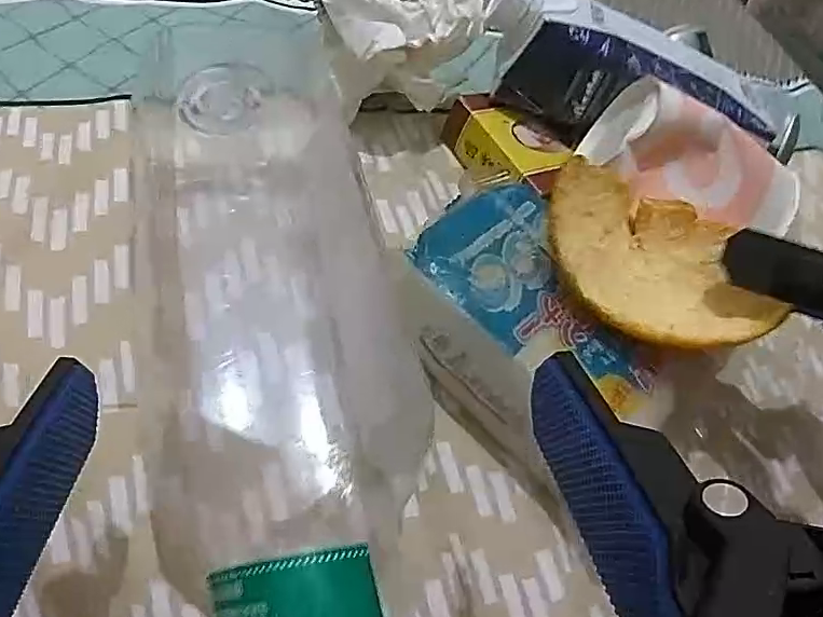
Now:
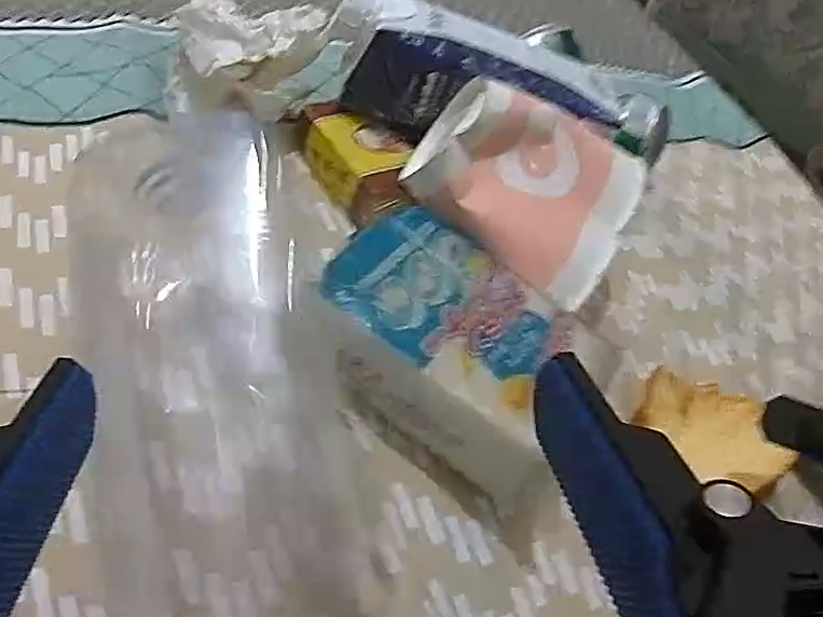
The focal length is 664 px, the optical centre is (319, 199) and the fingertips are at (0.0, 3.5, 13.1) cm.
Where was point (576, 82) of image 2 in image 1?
[732, 88]
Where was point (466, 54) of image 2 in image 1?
[631, 52]
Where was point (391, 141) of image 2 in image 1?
[548, 140]
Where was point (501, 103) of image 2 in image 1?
[672, 107]
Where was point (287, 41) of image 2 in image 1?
[447, 27]
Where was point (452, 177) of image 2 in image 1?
[624, 184]
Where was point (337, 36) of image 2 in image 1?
[493, 25]
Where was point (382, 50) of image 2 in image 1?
[547, 43]
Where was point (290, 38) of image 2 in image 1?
[450, 24]
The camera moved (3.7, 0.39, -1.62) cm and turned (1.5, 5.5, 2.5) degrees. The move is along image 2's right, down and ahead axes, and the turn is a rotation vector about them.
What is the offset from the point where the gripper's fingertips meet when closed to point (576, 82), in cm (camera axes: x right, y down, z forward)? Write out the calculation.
Match in image 1: (732, 88)
Lens distortion: too large to triangulate
Estimated depth: about 27.4 cm
Right of the camera: about 11.3 cm
Down from the camera: about -5.2 cm
From the fingertips = (right, down, depth) - fingertips = (11.3, -5.2, 27.4) - (0.0, 3.5, 13.1) = (11.3, -8.7, 14.3) cm
Would the fingertips close on that exact spot? no
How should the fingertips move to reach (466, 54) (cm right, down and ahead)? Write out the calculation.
Match in image 1: (631, 52)
Lens distortion: too large to triangulate
Estimated depth: about 26.7 cm
Right of the camera: about 6.1 cm
Down from the camera: about -6.0 cm
From the fingertips = (right, down, depth) - fingertips = (6.1, -6.0, 26.7) - (0.0, 3.5, 13.1) = (6.1, -9.5, 13.6) cm
Would the fingertips close on that exact spot? no
